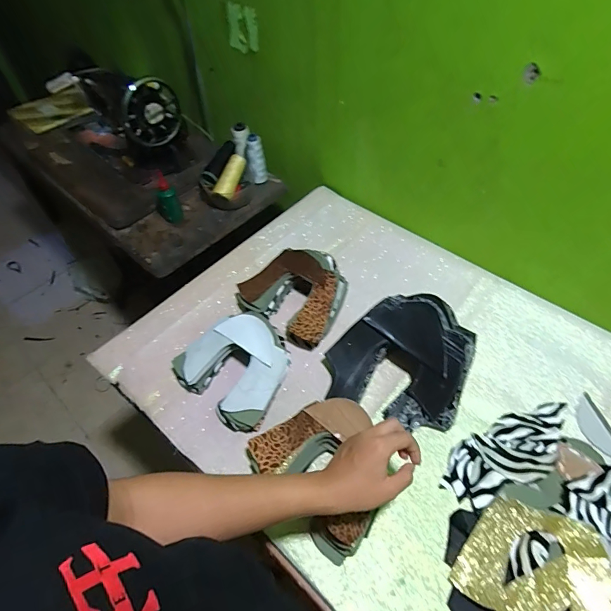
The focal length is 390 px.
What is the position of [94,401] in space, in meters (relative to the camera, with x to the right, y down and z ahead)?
(-0.768, 0.349, 1.415)

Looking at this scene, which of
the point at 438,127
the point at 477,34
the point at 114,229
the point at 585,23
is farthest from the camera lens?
the point at 114,229

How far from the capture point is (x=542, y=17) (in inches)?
17.89

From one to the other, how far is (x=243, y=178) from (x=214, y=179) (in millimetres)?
67

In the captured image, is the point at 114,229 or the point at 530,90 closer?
the point at 530,90

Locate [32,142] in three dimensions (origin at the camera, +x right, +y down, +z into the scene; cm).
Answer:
(-70.3, -41.9, 100.3)

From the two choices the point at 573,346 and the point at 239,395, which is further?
the point at 573,346

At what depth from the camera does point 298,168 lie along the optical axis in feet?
3.051

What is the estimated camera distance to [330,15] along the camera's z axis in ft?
2.154

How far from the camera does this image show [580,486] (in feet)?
1.627

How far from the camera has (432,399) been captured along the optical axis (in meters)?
0.557

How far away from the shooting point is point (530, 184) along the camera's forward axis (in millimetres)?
607

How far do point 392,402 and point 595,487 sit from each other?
0.879 feet

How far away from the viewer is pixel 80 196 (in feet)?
2.944

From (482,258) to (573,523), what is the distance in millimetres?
461

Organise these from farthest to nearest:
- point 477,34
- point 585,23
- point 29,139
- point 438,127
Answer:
point 29,139 → point 438,127 → point 477,34 → point 585,23

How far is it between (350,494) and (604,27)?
1.890ft

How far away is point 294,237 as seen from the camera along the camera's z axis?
2.673 feet

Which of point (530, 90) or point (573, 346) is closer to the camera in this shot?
point (530, 90)

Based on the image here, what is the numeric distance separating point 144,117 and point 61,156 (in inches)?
11.63

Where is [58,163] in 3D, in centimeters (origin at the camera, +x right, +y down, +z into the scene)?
(-59.4, -34.1, 93.7)

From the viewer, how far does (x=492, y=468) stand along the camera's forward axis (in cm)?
51.9

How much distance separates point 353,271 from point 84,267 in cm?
126.4
